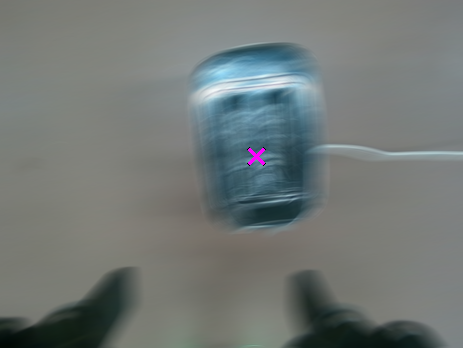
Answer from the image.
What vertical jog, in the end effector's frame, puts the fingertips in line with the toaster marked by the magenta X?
up 6.0 cm

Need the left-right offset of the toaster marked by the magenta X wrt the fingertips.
right 4.4 cm

